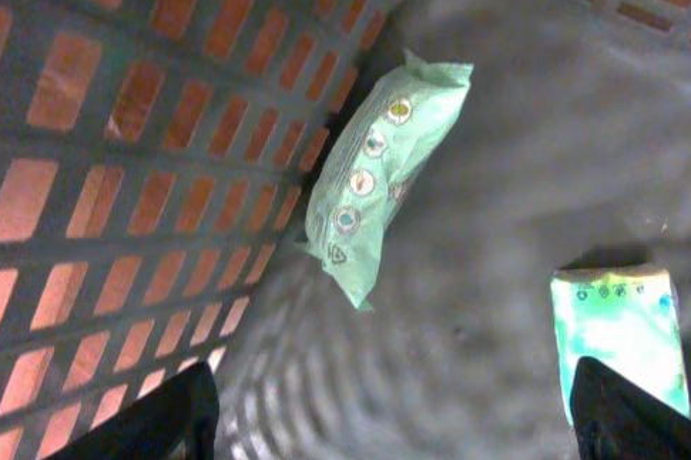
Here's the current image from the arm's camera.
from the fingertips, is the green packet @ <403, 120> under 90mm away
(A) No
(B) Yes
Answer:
A
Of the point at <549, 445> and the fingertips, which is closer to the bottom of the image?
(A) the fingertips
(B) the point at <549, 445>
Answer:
B
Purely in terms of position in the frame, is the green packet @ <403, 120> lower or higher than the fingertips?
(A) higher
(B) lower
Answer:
A
